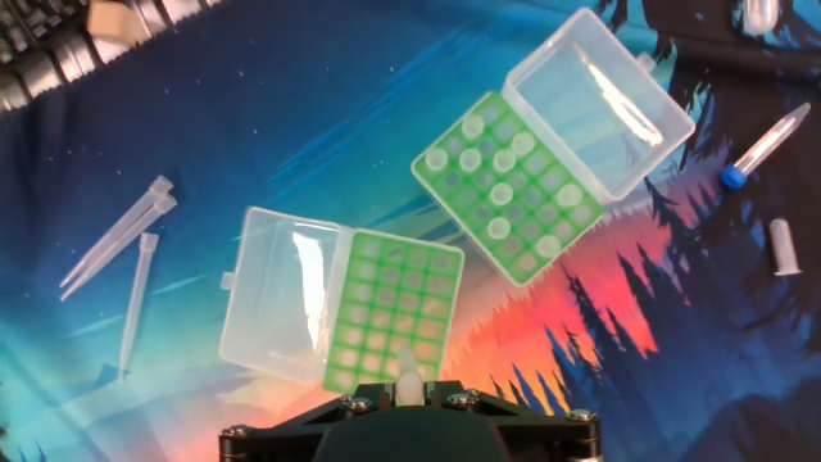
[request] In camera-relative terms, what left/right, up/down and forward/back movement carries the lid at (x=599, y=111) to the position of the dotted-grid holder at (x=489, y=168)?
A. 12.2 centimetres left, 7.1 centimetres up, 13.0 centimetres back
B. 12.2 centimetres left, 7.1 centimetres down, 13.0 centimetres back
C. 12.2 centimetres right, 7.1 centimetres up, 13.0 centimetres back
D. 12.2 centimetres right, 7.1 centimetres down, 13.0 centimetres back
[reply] B.
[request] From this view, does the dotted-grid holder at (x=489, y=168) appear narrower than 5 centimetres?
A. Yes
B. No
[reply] B.
